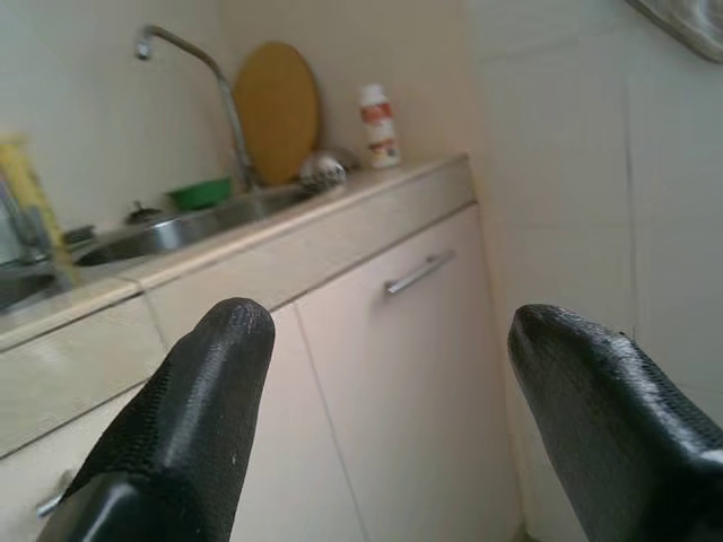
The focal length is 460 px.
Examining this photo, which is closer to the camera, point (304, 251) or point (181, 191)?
point (304, 251)

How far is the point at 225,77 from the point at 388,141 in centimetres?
49.7

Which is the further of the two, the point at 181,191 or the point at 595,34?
the point at 181,191

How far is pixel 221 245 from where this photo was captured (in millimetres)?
459

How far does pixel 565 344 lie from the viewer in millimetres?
78

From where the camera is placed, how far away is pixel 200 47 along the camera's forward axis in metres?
1.000

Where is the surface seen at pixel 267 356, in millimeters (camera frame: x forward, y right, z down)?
(99, -21, 18)

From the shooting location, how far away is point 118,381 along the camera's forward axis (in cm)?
38.8

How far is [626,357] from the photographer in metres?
0.069

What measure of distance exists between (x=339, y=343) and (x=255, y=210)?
416 millimetres

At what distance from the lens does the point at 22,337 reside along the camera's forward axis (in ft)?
1.138

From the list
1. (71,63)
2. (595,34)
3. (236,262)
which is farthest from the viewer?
(71,63)

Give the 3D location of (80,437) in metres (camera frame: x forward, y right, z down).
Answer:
(0.372, -0.229, 0.136)

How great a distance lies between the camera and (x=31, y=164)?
81.2 centimetres

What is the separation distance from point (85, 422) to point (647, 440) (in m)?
0.423

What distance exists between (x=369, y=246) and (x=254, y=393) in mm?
502

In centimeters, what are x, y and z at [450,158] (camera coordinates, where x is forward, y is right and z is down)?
(70.4, 13.4, -17.1)

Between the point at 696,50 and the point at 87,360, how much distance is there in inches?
26.17

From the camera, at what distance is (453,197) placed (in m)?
0.708

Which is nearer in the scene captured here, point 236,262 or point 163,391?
point 163,391

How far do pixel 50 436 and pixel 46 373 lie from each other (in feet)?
0.166

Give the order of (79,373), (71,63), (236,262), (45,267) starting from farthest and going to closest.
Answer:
(71,63)
(45,267)
(236,262)
(79,373)

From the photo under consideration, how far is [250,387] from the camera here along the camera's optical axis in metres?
0.085
